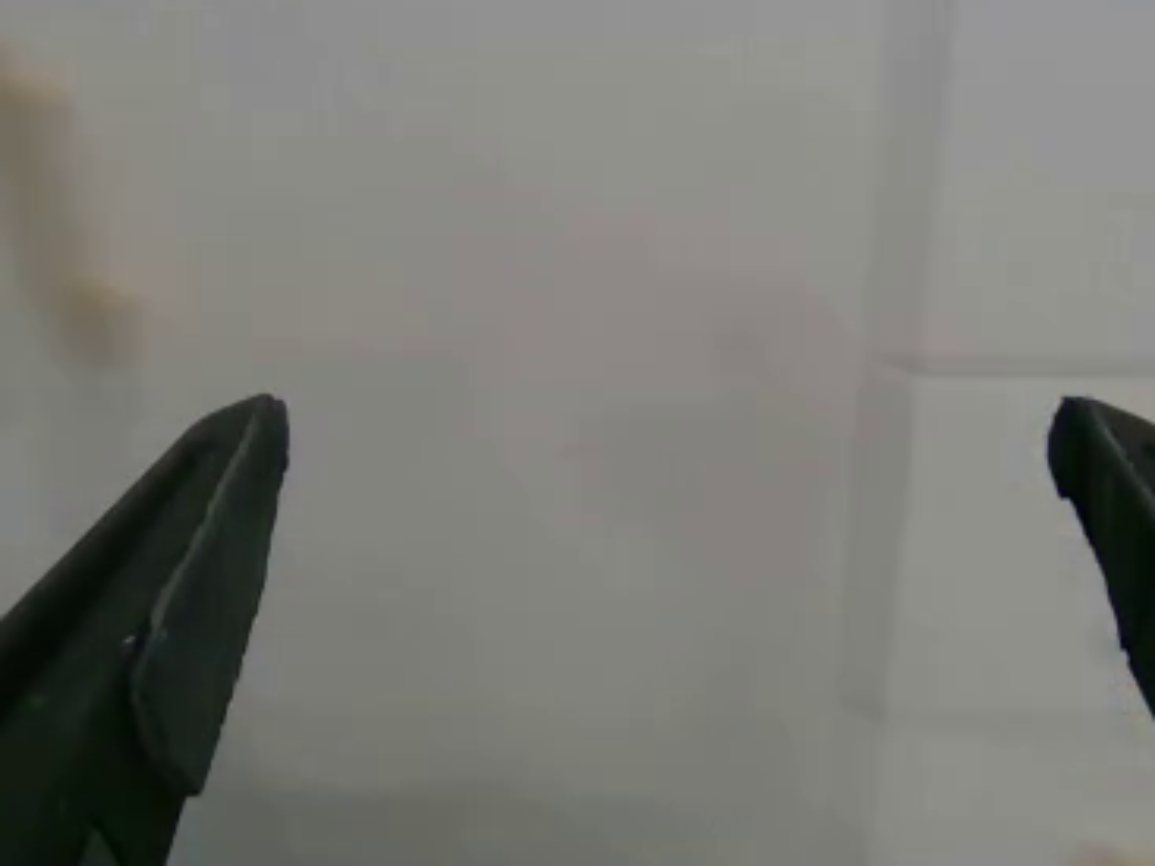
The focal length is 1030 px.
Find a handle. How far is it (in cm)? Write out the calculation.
Location: (26, 108)
Edge pixels: (3, 51), (99, 341)
Size in pixels = sqrt((99 - 3)^2 + (341 - 51)^2) = 305 px
Physical size: about 13.1 cm
Depth = focal length * physical size / size in pixels = 1030 * 13.1 / 305 = 44.2 cm
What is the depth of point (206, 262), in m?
0.443
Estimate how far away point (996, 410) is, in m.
0.435
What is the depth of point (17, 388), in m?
0.514
